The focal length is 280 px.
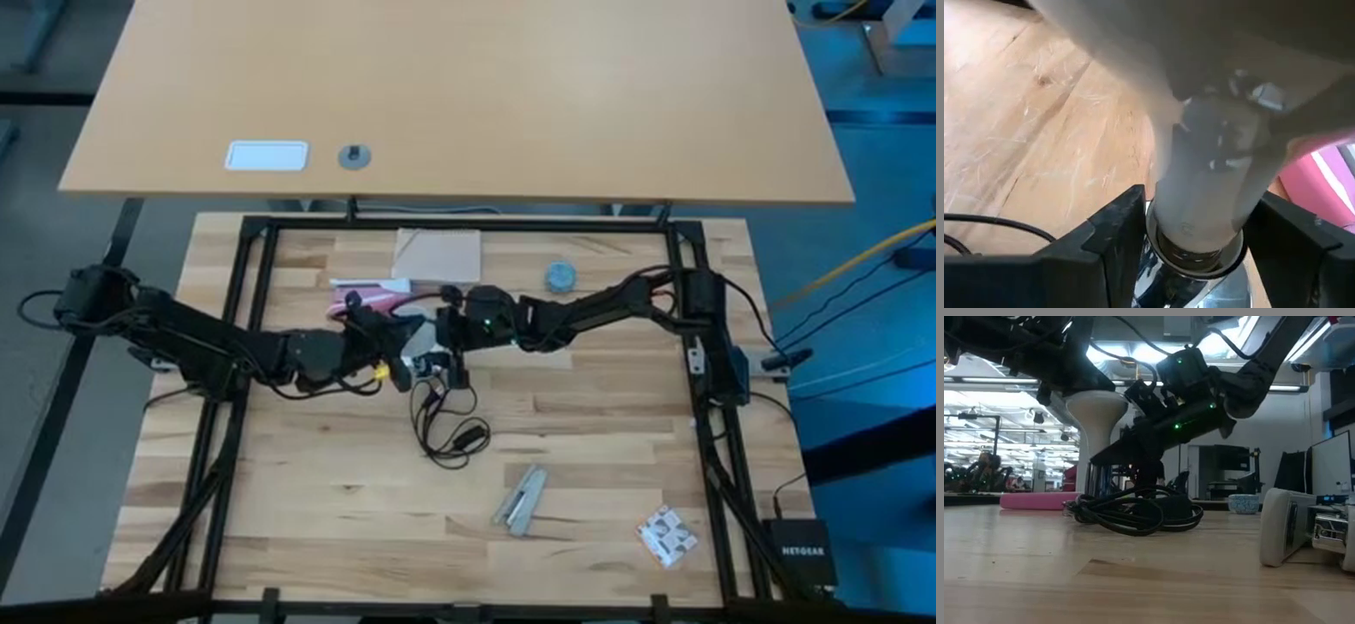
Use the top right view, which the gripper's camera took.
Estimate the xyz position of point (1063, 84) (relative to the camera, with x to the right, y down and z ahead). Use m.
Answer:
(-0.085, -0.068, 0.279)

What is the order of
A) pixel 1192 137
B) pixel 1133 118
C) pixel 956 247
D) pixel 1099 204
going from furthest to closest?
pixel 1133 118 → pixel 1099 204 → pixel 956 247 → pixel 1192 137

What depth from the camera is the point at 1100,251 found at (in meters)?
0.061

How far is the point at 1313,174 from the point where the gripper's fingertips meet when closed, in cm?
14.2

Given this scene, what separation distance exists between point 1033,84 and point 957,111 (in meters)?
0.067

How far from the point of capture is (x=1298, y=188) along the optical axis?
208mm

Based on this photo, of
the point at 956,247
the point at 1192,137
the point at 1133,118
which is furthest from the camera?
the point at 1133,118

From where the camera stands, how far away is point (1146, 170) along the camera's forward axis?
221mm

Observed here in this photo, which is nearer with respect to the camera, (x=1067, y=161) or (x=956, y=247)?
(x=956, y=247)

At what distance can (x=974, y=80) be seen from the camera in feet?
0.862

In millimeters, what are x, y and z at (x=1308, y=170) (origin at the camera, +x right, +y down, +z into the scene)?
(123, 13, 206)

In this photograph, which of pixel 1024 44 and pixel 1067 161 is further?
pixel 1024 44

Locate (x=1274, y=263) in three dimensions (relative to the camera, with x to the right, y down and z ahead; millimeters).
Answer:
(35, 31, 76)

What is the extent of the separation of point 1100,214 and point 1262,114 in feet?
0.170

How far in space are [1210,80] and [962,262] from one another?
4.6cm

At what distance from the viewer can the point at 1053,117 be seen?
246 millimetres

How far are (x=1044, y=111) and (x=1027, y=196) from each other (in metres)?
0.089

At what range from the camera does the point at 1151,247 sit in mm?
97

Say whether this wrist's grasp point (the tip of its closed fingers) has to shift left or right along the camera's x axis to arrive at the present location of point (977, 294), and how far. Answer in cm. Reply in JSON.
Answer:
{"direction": "left", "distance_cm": 3.9}

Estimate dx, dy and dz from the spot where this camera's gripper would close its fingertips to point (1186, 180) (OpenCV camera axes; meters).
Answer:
(-0.007, -0.012, -0.039)

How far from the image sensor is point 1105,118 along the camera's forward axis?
10.07 inches

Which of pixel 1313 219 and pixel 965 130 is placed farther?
pixel 965 130

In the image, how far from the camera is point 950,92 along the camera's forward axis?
24.6cm

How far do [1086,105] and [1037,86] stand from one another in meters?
0.053

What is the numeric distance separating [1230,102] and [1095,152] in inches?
7.22

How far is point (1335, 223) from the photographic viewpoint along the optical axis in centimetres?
17.9

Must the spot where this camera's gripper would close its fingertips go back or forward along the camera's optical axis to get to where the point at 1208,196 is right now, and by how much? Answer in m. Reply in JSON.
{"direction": "back", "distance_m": 0.038}
